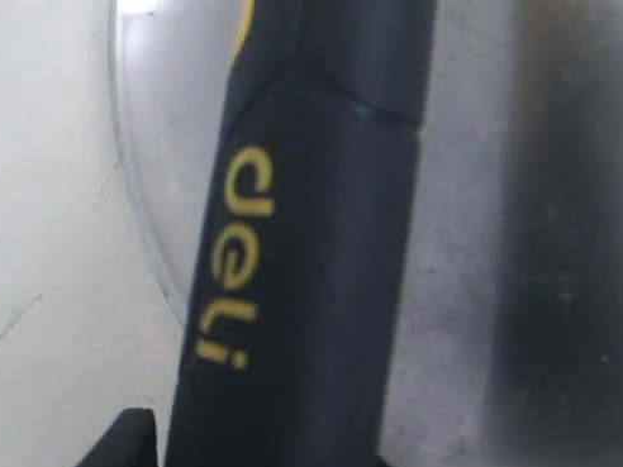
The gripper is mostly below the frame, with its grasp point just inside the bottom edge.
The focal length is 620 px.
If we only count the gripper's forward direction, how far is the shiny plate at (529, 253) from the fingertips in cm?
Answer:
0.6 centimeters
The shiny plate at (529, 253): lateral and vertical shift needed to align the TCP in cm?
Answer:
right 5.4 centimeters / up 3.8 centimeters
